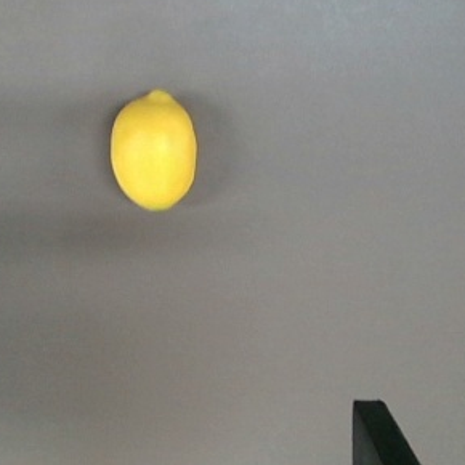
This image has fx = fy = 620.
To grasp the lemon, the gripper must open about 6.3 centimetres.
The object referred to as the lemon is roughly 9.1 centimetres long.
